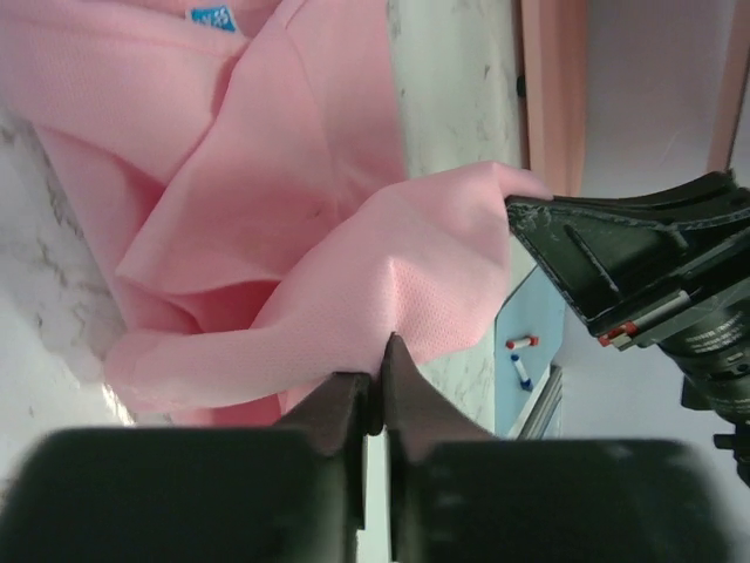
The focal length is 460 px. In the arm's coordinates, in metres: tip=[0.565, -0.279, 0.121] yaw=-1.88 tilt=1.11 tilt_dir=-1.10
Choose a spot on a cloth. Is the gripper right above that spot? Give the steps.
Cloth: pixel (261, 235)
Spot straight below the gripper: (230, 308)
Offset right in the image ~ 0.024 m
Offset up in the image ~ 0.029 m
Image right, in the arm's axes = (cos(yaw), sin(yaw)) = (cos(-1.88), sin(-1.88)) = (-0.304, -0.953)
Image up, in the arm's axes = (-sin(yaw), cos(yaw)) = (0.953, -0.304)
Move = offset right * image right + offset up * image up = 0.024 * (-0.304, -0.953) + 0.029 * (0.953, -0.304) = (0.020, -0.032) m
New position = tip + move = (0.565, -0.279) + (0.020, -0.032) = (0.585, -0.311) m
Length of the move = sqrt(0.020**2 + (-0.032)**2) = 0.038 m
Lined up (within 0.02 m)? 0.038 >= 0.02, so no
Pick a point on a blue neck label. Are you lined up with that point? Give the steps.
Blue neck label: pixel (219, 18)
Spot straight below the gripper: (230, 308)
Offset right in the image ~ 0.016 m (as if seen from straight overhead; perspective puts the point's pixel left of the landing spot)
Offset up in the image ~ 0.121 m
Image right, in the arm's axes = (cos(yaw), sin(yaw)) = (cos(-1.88), sin(-1.88)) = (-0.304, -0.953)
Image up, in the arm's axes = (-sin(yaw), cos(yaw)) = (0.953, -0.304)
Move = offset right * image right + offset up * image up = 0.016 * (-0.304, -0.953) + 0.121 * (0.953, -0.304) = (0.110, -0.052) m
New position = tip + move = (0.565, -0.279) + (0.110, -0.052) = (0.675, -0.331) m
Length of the move = sqrt(0.110**2 + (-0.052)**2) = 0.122 m
Lined up (within 0.02 m)? 0.122 >= 0.02, so no
